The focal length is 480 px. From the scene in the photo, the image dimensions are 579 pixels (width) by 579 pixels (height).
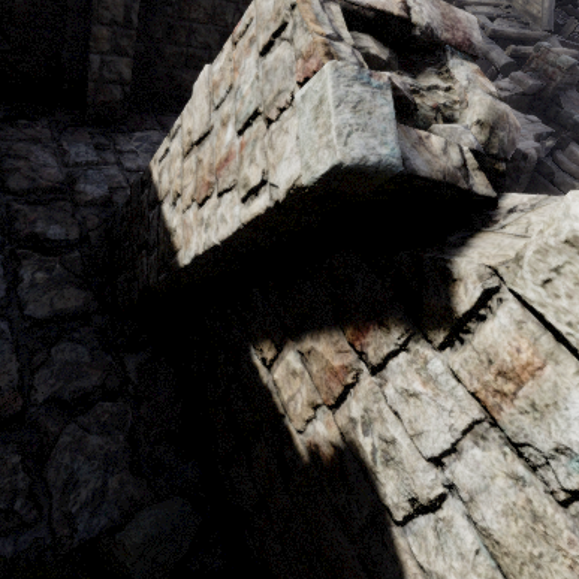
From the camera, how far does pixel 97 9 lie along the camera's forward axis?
6538 millimetres

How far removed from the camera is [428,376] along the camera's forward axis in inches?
94.9

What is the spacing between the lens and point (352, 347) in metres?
2.82

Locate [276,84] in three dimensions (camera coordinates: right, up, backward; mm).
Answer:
(-70, 1036, -2288)

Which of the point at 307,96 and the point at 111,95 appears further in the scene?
the point at 111,95

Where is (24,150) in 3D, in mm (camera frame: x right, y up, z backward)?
(-4145, 2166, -6800)

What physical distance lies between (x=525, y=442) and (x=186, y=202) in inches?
96.0

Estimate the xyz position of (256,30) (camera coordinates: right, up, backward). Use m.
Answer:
(-0.18, 1.45, -2.49)

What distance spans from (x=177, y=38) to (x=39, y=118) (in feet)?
9.69

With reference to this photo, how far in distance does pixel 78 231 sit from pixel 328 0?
4995mm

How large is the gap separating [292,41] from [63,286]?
4480 millimetres

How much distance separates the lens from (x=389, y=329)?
2.55 m

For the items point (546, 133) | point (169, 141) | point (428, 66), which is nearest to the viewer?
point (428, 66)

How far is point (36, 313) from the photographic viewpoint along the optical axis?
17.0ft

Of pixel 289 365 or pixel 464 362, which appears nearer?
pixel 464 362

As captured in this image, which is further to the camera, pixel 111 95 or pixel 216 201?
pixel 111 95

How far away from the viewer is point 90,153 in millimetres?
7274

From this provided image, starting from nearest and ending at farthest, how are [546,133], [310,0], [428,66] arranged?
[310,0], [428,66], [546,133]

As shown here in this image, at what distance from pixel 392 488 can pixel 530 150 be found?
907 cm

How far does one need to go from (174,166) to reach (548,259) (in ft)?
9.15

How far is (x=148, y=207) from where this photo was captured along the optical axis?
4352 mm

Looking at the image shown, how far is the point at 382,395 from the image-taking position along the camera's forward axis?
2695 millimetres

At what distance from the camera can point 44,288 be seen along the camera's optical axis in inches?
213
